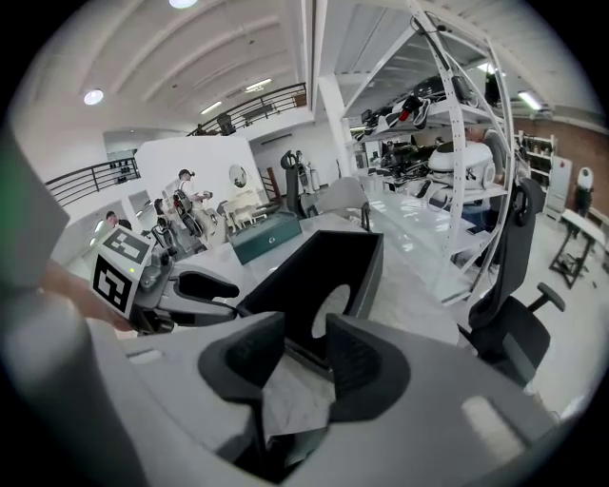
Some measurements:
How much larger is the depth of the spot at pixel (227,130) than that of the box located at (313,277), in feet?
11.4
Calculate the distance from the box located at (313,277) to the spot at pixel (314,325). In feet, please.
0.3
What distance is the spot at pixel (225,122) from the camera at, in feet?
11.8
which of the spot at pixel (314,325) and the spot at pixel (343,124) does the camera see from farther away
spot at pixel (343,124)
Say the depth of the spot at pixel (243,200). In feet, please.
10.0
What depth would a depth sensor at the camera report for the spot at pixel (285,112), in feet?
11.1
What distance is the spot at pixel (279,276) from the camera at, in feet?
0.7
